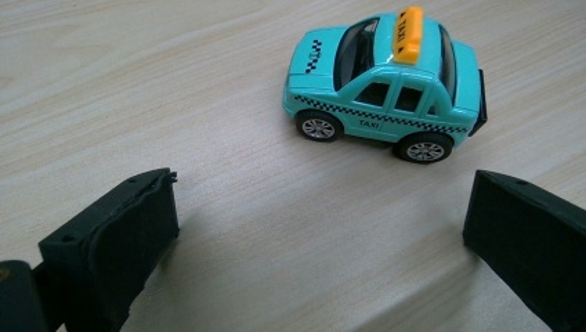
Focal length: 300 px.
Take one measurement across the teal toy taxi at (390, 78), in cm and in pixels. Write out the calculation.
Actual size ≈ 6.4 cm
Edge pixels: (293, 57), (484, 99)
Size in pixels = sqrt((484 - 293)^2 + (99 - 57)^2) = 196 px
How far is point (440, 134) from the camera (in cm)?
9.8
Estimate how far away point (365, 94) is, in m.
0.093
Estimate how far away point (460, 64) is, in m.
0.097
